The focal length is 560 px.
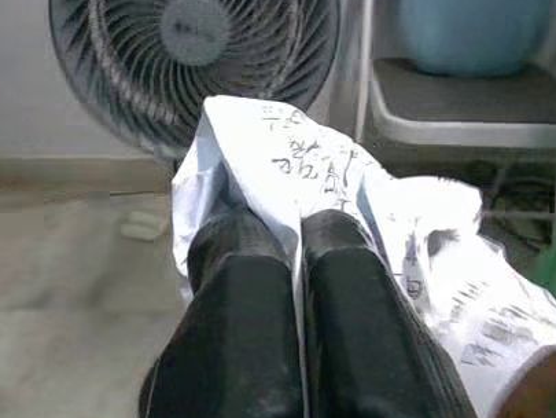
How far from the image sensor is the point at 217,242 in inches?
3.26

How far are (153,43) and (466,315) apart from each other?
0.437 meters

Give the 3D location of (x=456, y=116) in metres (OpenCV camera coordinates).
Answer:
(0.299, -0.156, 0.961)

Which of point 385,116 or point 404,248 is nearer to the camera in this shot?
point 404,248

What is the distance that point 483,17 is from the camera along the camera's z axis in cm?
106.0

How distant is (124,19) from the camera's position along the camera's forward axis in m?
0.479

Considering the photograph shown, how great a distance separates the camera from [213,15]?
472 mm

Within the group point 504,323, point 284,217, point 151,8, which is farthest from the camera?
point 151,8

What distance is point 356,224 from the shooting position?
0.304 feet

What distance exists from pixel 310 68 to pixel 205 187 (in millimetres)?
431

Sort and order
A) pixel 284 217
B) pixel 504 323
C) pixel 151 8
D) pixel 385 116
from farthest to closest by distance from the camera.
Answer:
1. pixel 385 116
2. pixel 151 8
3. pixel 504 323
4. pixel 284 217

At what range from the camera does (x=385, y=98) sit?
40.20 inches

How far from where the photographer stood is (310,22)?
49.8 cm

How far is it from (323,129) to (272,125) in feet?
0.041

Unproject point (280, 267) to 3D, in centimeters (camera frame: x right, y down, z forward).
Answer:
(0.0, 0.8, 7.4)

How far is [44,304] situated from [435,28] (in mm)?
935

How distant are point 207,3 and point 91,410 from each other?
0.725m

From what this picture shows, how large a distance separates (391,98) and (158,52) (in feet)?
2.024

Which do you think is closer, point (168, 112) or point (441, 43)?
point (168, 112)

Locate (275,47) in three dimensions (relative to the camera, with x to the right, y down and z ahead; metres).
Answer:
(-0.003, -0.145, 0.504)

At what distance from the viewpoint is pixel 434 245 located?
4.62 inches

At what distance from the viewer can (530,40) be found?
1.084 m

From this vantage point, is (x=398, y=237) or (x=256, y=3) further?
(x=256, y=3)
